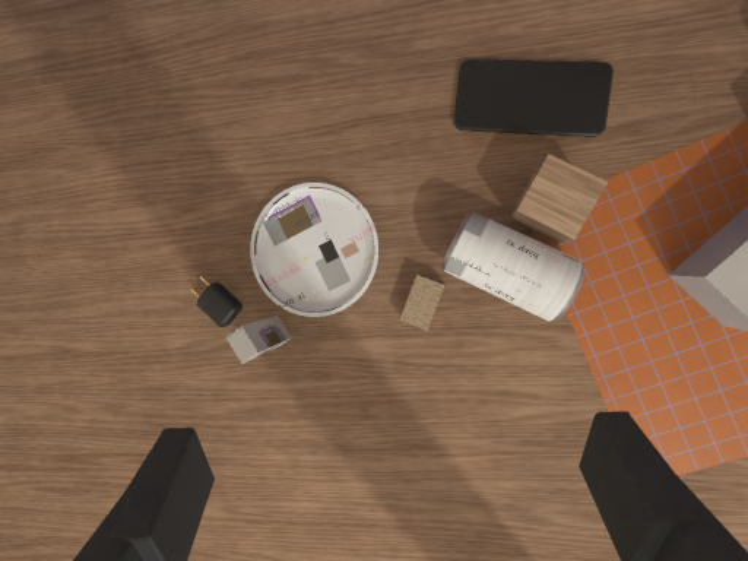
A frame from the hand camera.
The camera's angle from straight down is 11 deg.
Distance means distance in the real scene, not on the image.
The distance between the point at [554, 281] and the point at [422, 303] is 13cm.
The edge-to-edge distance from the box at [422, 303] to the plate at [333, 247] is 4cm.
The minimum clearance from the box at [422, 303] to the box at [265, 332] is 13cm.
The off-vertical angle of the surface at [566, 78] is 90 deg.
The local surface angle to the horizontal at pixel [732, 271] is 0 deg.
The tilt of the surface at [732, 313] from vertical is 1 deg.
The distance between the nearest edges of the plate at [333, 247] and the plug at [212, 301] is 3cm.
